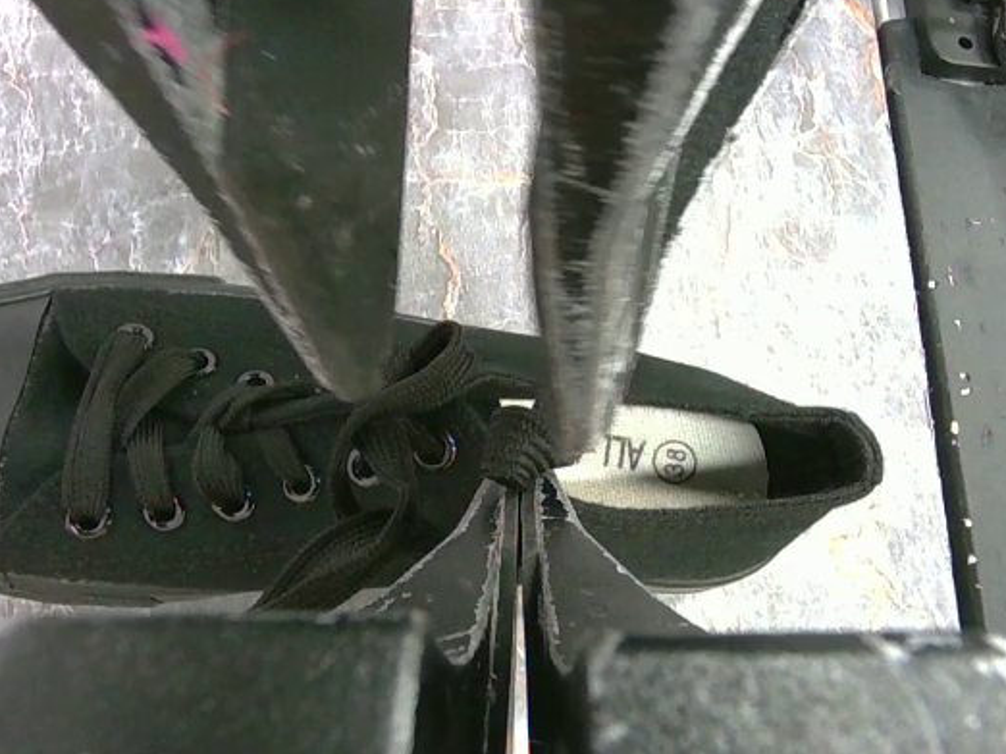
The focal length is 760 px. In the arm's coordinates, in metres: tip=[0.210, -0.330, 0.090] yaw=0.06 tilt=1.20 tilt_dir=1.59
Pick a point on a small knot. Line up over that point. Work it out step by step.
Small knot: at (517, 456)
Going straight down, the gripper lands at: (522, 484)
Gap right in the picture ≈ -0.003 m
Gap up in the picture ≈ 0.000 m
Picture right, in the arm's axes = (cos(yaw), sin(yaw)) = (cos(0.06), sin(0.06)) = (0.998, 0.060)
Picture up, in the arm's axes = (-sin(yaw), cos(yaw)) = (-0.060, 0.998)
Move = gap right · picture right + gap up · picture up = -0.003 · (0.998, 0.060) + 0.000 · (-0.060, 0.998) = (-0.003, 0.000) m
New position = tip + move = (0.210, -0.330) + (-0.003, 0.000) = (0.207, -0.330) m
Distance to move = √((-0.003)² + 0.000²) = 0.003 m
Already lined up (within 0.02 m)? 0.003 < 0.02, so yes
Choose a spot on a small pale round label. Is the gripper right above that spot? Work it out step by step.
Small pale round label: at (671, 456)
Going straight down, the gripper lands at: (522, 484)
Gap right in the picture ≈ 0.048 m
Gap up in the picture ≈ 0.021 m
Picture right, in the arm's axes = (cos(yaw), sin(yaw)) = (cos(0.06), sin(0.06)) = (0.998, 0.060)
Picture up, in the arm's axes = (-sin(yaw), cos(yaw)) = (-0.060, 0.998)
Move = gap right · picture right + gap up · picture up = 0.048 · (0.998, 0.060) + 0.021 · (-0.060, 0.998) = (0.047, 0.024) m
New position = tip + move = (0.210, -0.330) + (0.047, 0.024) = (0.257, -0.306) m
Distance to move = √(0.047² + 0.024²) = 0.053 m
Lined up (within 0.02 m)? 0.053 ≥ 0.02, so no
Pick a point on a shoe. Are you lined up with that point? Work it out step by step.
Shoe: at (124, 436)
Going straight down, the gripper lands at: (522, 484)
Gap right in the picture ≈ -0.090 m
Gap up in the picture ≈ 0.015 m
Picture right, in the arm's axes = (cos(yaw), sin(yaw)) = (cos(0.06), sin(0.06)) = (0.998, 0.060)
Picture up, in the arm's axes = (-sin(yaw), cos(yaw)) = (-0.060, 0.998)
Move = gap right · picture right + gap up · picture up = -0.090 · (0.998, 0.060) + 0.015 · (-0.060, 0.998) = (-0.091, 0.010) m
New position = tip + move = (0.210, -0.330) + (-0.091, 0.010) = (0.119, -0.320) m
Distance to move = √((-0.091)² + 0.010²) = 0.092 m
Lined up (within 0.02 m)? 0.092 ≥ 0.02, so no
